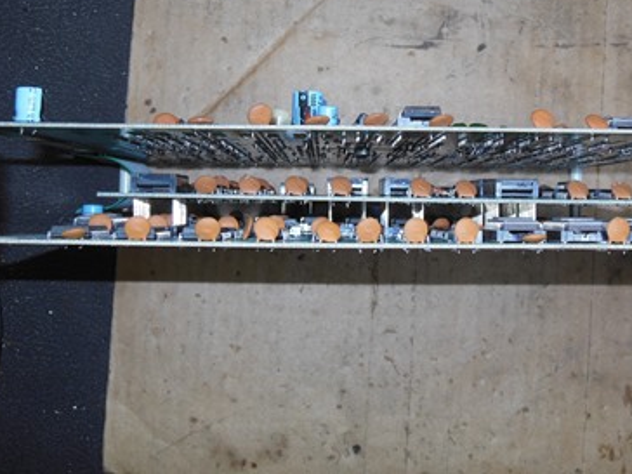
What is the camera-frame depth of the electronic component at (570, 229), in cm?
36.0
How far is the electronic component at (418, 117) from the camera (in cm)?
36.3
